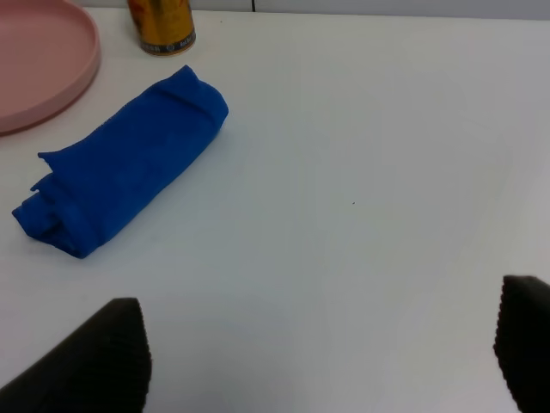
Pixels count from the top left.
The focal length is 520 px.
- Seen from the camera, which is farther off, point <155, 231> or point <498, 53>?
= point <498, 53>
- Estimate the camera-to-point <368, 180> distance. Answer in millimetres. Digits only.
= 468
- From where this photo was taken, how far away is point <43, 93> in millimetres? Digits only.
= 556
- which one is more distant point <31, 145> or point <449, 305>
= point <31, 145>
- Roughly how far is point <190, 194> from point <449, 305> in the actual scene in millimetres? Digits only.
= 236
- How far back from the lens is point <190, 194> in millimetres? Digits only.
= 467
